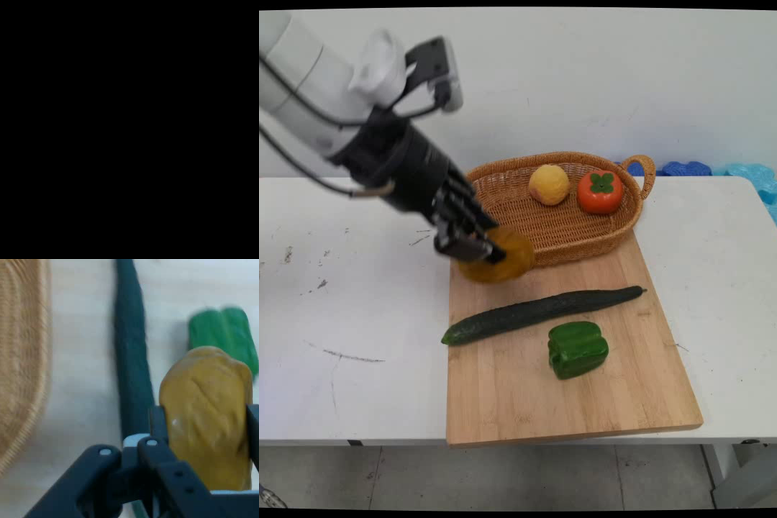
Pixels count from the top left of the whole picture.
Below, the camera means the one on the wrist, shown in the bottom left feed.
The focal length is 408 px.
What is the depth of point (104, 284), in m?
0.470
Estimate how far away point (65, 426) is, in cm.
42.4
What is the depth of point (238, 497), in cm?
11.6
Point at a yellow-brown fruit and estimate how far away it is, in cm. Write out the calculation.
Position in the image: (210, 412)
Edge pixels: (165, 418), (245, 418)
Span in the image = 245 - 165 = 80 px
True span ~ 3.7 cm
Distance = focal length * true span / span in the image = 408 * 3.7 / 80 = 18.9 cm
